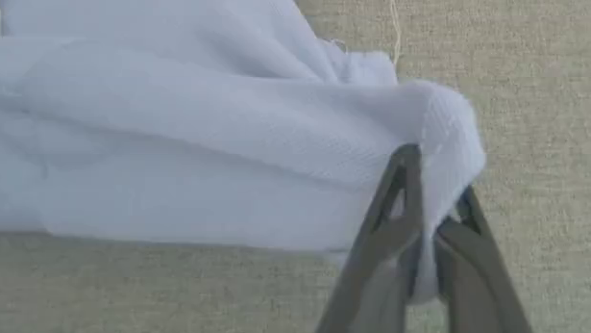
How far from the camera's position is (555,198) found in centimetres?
15.6

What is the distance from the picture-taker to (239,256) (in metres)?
0.174

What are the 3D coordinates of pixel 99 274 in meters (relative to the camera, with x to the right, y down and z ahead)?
(-0.066, 0.037, 0.187)

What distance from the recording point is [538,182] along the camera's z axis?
6.25 inches

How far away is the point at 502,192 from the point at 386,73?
6.1 centimetres

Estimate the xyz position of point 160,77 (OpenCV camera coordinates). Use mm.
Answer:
(-44, -30, 169)

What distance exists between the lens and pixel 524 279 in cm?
15.2

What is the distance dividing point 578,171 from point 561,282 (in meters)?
0.040

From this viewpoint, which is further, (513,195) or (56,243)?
(56,243)

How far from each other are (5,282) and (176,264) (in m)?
0.063

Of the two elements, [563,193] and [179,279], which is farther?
[179,279]

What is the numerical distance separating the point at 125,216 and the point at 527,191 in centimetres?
14.2

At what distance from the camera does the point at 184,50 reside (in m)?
0.202

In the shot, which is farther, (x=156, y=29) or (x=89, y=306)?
(x=156, y=29)

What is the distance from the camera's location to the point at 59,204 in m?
0.193

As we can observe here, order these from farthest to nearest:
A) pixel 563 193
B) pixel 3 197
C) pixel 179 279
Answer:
pixel 3 197
pixel 179 279
pixel 563 193

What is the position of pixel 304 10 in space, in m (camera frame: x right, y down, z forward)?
(0.003, -0.067, 0.203)

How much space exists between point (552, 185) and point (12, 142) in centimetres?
19.8

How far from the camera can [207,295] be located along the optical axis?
0.174 meters

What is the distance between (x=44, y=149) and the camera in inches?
7.65

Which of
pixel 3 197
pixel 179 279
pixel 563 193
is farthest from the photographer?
pixel 3 197

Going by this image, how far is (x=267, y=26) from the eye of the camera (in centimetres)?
19.2

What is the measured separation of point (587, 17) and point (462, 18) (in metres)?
0.053
